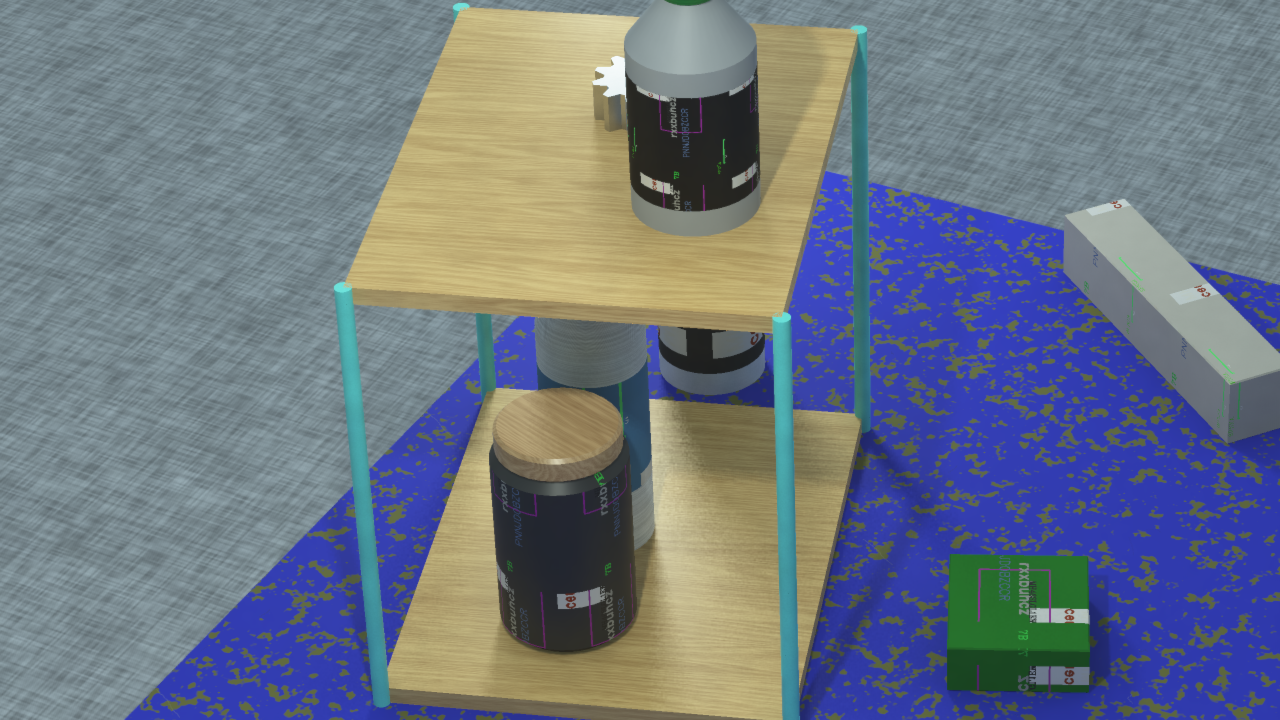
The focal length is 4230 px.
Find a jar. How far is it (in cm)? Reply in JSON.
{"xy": [563, 519], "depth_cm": 220.4}
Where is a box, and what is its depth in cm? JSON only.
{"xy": [1018, 623], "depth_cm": 223.7}
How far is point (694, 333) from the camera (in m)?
2.447
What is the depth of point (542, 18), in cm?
230.9
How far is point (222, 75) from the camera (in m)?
4.334
